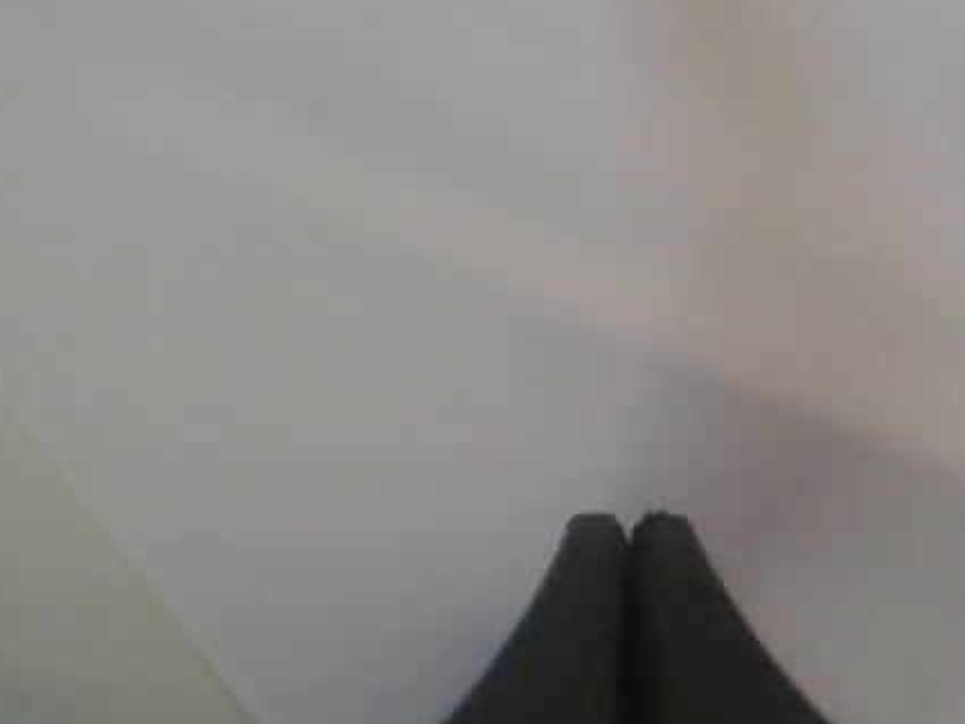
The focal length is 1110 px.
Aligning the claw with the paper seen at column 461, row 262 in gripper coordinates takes 2.1 centimetres to the left and 2.6 centimetres up.
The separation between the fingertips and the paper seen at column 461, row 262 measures 4.9 centimetres.
